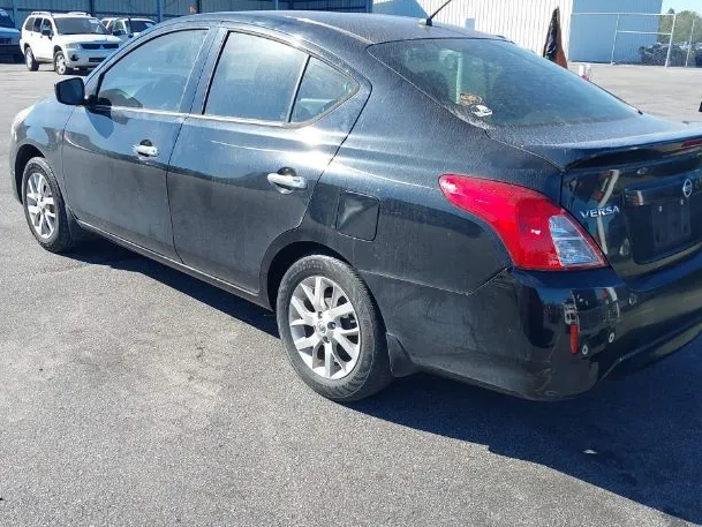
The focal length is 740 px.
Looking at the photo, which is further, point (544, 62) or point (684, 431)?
point (544, 62)

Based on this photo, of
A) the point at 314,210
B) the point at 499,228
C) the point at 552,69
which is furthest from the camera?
the point at 552,69

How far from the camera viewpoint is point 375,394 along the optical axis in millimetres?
3441

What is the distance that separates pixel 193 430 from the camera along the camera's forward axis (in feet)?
10.3

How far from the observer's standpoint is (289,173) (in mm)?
3324

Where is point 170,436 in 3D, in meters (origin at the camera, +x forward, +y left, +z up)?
(3.09, 0.76, -0.72)

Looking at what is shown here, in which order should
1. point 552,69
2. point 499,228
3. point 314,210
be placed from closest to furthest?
point 499,228 < point 314,210 < point 552,69

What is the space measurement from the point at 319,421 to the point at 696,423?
5.45 ft

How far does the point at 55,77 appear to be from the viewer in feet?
77.5

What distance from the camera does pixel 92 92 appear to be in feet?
15.3

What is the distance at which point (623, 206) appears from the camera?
281 centimetres

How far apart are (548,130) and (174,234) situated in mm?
2071

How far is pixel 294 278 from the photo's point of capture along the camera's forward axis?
11.3ft

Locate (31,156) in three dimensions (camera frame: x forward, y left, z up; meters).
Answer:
(5.40, 2.36, 0.79)

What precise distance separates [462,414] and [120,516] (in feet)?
5.09

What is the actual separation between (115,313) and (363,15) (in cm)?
222

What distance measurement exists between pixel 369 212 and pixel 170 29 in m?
2.05

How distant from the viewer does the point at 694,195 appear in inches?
126

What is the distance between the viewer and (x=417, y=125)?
3.02 metres

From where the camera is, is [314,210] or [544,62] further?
[544,62]

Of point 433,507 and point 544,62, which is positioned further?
point 544,62

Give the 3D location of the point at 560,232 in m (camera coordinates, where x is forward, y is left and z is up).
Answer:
(2.65, -0.74, 0.11)

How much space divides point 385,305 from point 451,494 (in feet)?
2.53
